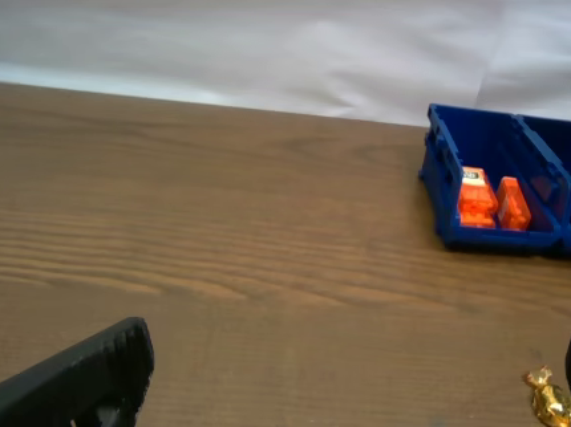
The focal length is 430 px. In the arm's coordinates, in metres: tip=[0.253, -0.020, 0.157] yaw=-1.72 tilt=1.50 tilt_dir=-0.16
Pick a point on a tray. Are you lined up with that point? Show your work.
Tray: at (491, 236)
Where the gripper would land, going straight down: below the image
Error right in the image ≈ 0.130 m
Error up in the image ≈ 0.252 m
Image right, in the arm's axes = (cos(yaw), sin(yaw)) = (cos(-1.72), sin(-1.72)) = (-0.149, -0.989)
Image up, in the arm's axes = (-sin(yaw), cos(yaw)) = (0.989, -0.149)
Move = error right × image right + error up × image up = 0.130 × (-0.149, -0.989) + 0.252 × (0.989, -0.149) = (0.230, -0.166) m
Goal = tip + move = (0.253, -0.020) + (0.230, -0.166) = (0.483, -0.186) m
Distance to move = √(0.230² + (-0.166)²) = 0.284 m
Lined up (within 0.02 m)? 0.284 ≥ 0.02, so no
